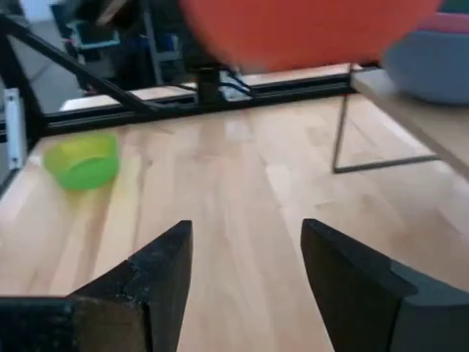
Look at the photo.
- From the camera's view, to reach the green bowl near (80, 153), which way must the pink bowl near (445, 22) travel horizontally?
- left
- Is the measured width of the green bowl near (80, 153) below 4 cm?
- no
- Is the green bowl near (80, 153) down or up from the pink bowl near (445, 22), going by the image?
- down
